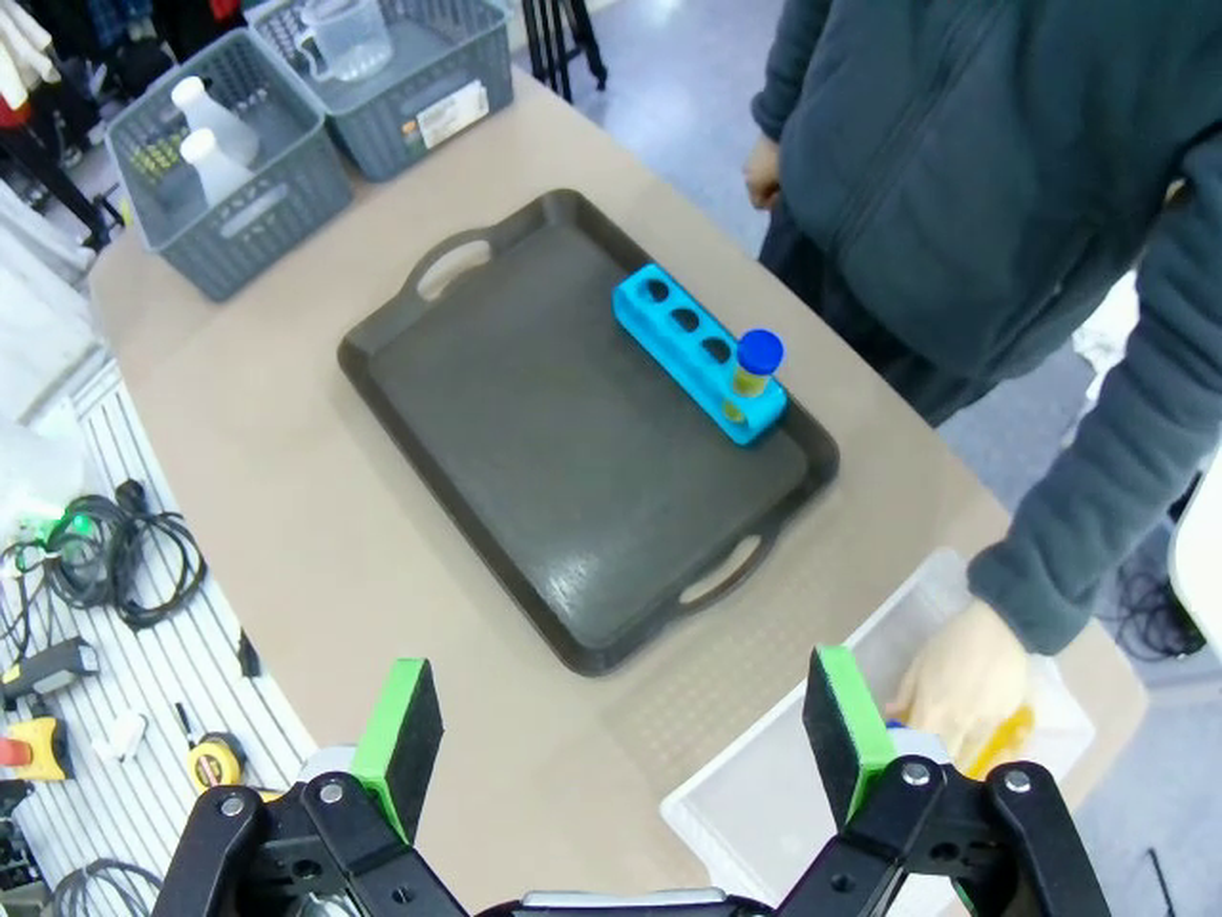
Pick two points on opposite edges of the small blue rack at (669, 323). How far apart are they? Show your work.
Actual size ≈ 17.3 cm
Opposite edges: (628, 279), (768, 425)
Size in pixels = √((768 − 628)² + (425 − 279)²) = 202 px
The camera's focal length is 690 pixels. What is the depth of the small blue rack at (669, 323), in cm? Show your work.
Depth = focal length × actual size / size in pixels = 690 × 17.3 / 202 = 59.1 cm
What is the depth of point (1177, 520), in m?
1.285
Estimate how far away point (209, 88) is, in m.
0.709
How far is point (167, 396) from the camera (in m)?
0.640
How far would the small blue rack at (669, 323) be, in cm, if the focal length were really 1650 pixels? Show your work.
Depth = focal length × actual size / size in pixels = 1650 × 17.3 / 202 = 141.3 cm
